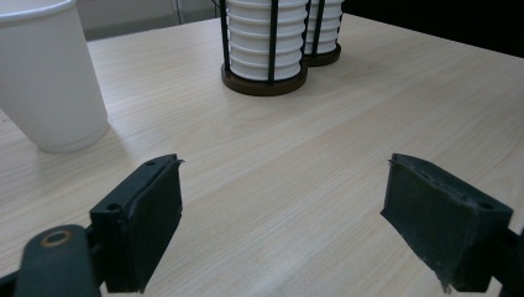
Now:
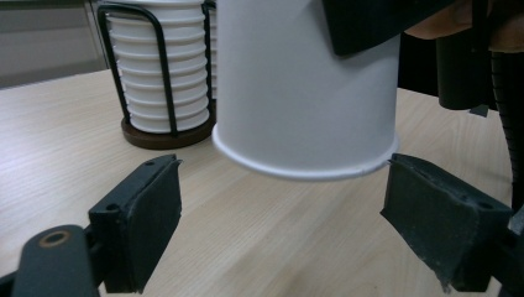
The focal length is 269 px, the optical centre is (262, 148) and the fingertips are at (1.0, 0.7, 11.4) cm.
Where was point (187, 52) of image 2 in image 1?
[295, 2]
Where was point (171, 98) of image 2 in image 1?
[274, 47]
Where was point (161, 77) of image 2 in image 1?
[268, 26]
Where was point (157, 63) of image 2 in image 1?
[267, 12]
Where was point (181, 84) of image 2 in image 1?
[286, 34]
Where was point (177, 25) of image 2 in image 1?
out of view
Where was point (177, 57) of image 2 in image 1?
[287, 7]
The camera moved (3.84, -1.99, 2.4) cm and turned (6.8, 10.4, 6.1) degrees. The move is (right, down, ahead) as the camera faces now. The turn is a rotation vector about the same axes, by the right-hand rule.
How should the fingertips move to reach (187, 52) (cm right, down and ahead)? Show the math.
In image 1: (295, 2)
Lens distortion: small
With the camera's turn undone = (295, 2) rotated by (-6.8, -10.4, -6.1) degrees = (232, 41)
Shift in x = 232 - 187 = 45 px
Pixels from centre = 232 - 262 = -30 px
Depth = (focal length × move right - pixels from centre × move ahead) / shift = (269 × 3.84 - (-30) × 2.4) / 45 = (1032.96 - (-72)) / 45 = 1104.96 / 45 = 24.6 cm
Right of the camera = (x - centre x) × depth / focal length = (187 - 262) × 24.6 / 269 = -6.9 cm
Down from the camera = (y - centre y) × depth / focal length = (52 - 148) × 24.6 / 269 = -8.8 cm
From the fingertips = (right, down, depth) - fingertips = (-6.9, -8.8, 24.6) - (1.0, 0.7, 11.4) = (-7.9, -9.5, 13.2) cm
If I closed now, would that point be between the fingertips? no
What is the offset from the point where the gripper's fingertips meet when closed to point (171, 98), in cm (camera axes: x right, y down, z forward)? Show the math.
In image 1: (274, 47)
Lens distortion: small
With the camera's turn undone = (274, 47) rotated by (-6.8, -10.4, -6.1) degrees = (216, 83)
Shift in x = 216 - 171 = 45 px
Pixels from centre = 216 - 262 = -46 px
Depth = (focal length × move right - pixels from centre × move ahead) / shift = (269 × 3.84 - (-46) × 2.4) / 45 = (1032.96 - (-110.4)) / 45 = 1143.36 / 45 = 25.4 cm
Right of the camera = (x - centre x) × depth / focal length = (171 - 262) × 25.4 / 269 = -8.6 cm
Down from the camera = (y - centre y) × depth / focal length = (98 - 148) × 25.4 / 269 = -4.7 cm
From the fingertips = (right, down, depth) - fingertips = (-8.6, -4.7, 25.4) - (1.0, 0.7, 11.4) = (-9.6, -5.4, 14.0) cm
If I closed now, would that point be between the fingertips? no
